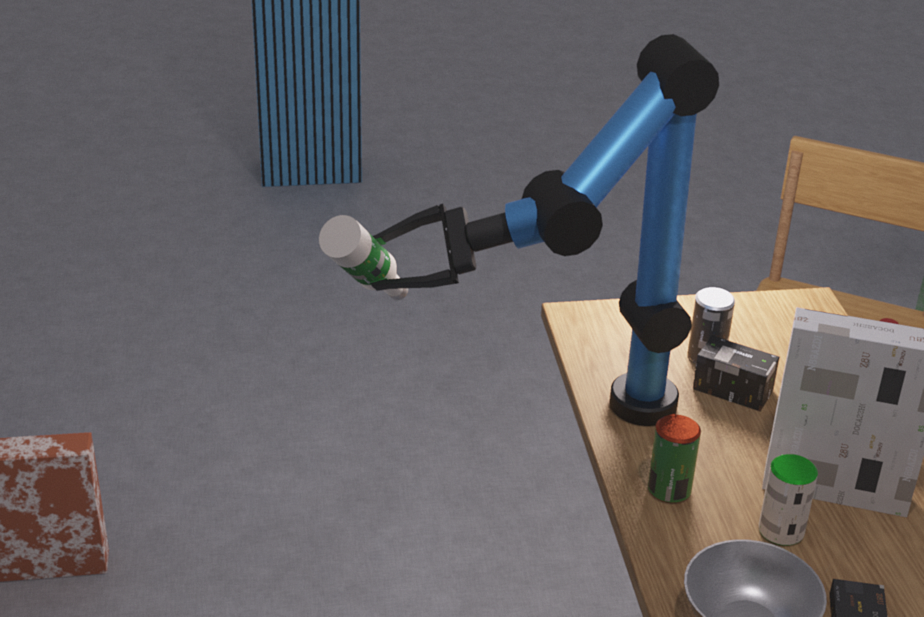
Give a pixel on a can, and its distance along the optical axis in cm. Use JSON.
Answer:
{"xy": [709, 318], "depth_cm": 231.8}

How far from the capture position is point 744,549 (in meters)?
1.93

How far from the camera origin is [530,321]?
416.7 cm

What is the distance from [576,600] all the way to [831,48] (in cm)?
350.3

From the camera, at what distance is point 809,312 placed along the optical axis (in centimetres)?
198.6

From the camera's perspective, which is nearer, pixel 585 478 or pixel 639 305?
pixel 639 305

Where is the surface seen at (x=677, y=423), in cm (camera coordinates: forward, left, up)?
(204.6, -31.5, -16.8)

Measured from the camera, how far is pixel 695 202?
4798 mm

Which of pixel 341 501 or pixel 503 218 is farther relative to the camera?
pixel 341 501

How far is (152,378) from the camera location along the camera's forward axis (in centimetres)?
387.4

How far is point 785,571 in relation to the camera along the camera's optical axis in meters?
1.92

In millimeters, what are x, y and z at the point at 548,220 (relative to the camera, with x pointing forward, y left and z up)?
(1848, -115, 116)

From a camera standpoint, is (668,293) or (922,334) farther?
(668,293)

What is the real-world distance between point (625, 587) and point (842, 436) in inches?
52.30

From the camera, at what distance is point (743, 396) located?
2276 mm

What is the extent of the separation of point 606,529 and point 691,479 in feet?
4.54

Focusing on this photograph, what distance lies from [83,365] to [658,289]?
7.420 ft

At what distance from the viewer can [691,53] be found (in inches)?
75.22
